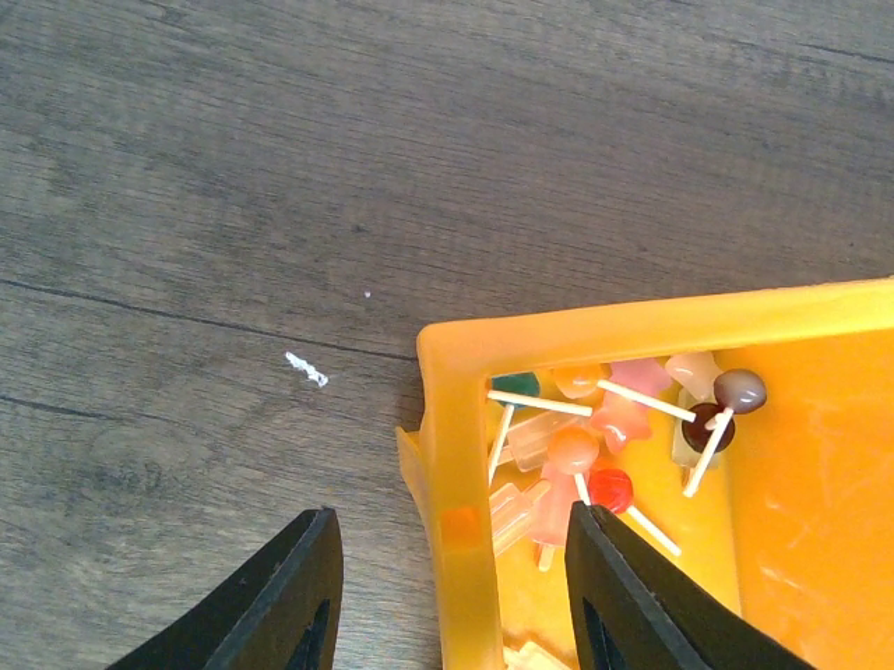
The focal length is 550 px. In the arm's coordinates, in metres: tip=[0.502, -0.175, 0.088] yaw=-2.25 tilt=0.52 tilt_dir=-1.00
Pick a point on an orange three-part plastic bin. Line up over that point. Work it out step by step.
Orange three-part plastic bin: pixel (784, 533)
Where the gripper would land: (456, 539)
Offset right in the picture ≈ 0.110 m
Offset up in the picture ≈ -0.022 m
Picture right, in the arm's axes = (cos(yaw), sin(yaw)) = (cos(-2.25), sin(-2.25)) = (-0.628, -0.778)
Picture up, in the arm's axes = (-sin(yaw), cos(yaw)) = (0.778, -0.628)
Move = offset right × picture right + offset up × picture up = 0.110 × (-0.628, -0.778) + (-0.022) × (0.778, -0.628) = (-0.086, -0.072) m
Goal = tip + move = (0.502, -0.175) + (-0.086, -0.072) = (0.416, -0.247) m
Distance to move = √((-0.086)² + (-0.072)²) = 0.112 m
Already lined up (within 0.02 m)? 0.112 ≥ 0.02, so no
